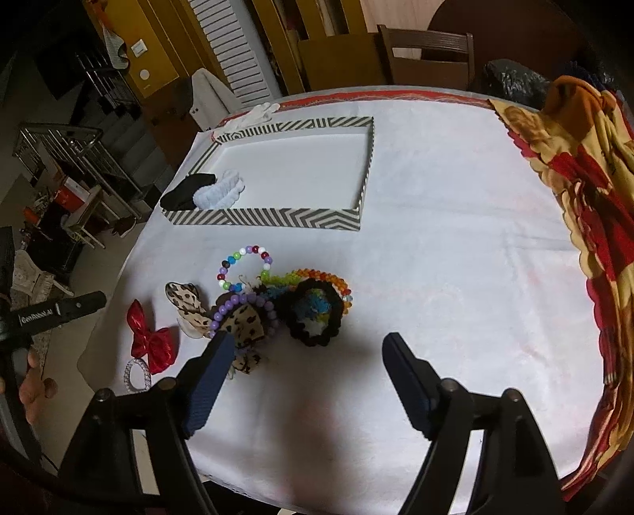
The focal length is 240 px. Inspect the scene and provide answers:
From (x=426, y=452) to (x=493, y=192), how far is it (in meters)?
0.328

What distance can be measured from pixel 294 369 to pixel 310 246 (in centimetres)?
13.9

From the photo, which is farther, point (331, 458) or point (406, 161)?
point (406, 161)

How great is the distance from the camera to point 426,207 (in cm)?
26.8

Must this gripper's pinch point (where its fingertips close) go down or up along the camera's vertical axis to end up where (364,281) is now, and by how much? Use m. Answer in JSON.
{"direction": "up", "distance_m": 0.025}

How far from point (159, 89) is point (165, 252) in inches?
44.44

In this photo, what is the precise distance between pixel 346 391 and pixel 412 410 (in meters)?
0.136

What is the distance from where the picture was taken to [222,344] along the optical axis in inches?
3.92

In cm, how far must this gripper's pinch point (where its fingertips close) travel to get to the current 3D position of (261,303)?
11.0

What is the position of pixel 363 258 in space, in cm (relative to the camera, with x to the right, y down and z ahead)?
(6.2, -1.4, 25.7)

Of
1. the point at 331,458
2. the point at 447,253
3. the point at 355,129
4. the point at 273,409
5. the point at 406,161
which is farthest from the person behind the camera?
the point at 355,129

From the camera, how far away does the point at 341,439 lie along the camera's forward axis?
174 mm

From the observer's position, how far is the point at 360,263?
255mm

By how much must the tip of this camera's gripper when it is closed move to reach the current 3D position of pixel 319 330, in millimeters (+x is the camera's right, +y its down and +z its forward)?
(11, 21, 101)

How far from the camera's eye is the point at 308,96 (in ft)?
1.760

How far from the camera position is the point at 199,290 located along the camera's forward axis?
0.967 ft

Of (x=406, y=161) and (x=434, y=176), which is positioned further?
(x=406, y=161)

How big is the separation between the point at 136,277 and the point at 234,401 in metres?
0.290

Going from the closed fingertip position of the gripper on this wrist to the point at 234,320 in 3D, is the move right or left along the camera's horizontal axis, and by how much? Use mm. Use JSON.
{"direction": "left", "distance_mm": 70}

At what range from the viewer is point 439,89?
43.6cm

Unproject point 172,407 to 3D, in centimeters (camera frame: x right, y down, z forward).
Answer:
(-4.5, 4.5, 6.3)

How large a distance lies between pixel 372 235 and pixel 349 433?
0.684 feet

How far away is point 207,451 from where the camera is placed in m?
0.190

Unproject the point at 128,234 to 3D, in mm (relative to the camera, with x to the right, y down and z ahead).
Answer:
(-1745, -357, 1898)

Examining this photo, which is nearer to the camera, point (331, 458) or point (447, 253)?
point (331, 458)

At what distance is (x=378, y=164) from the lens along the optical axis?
0.326m

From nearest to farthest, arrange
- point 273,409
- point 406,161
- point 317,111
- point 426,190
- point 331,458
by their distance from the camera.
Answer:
1. point 331,458
2. point 273,409
3. point 426,190
4. point 406,161
5. point 317,111
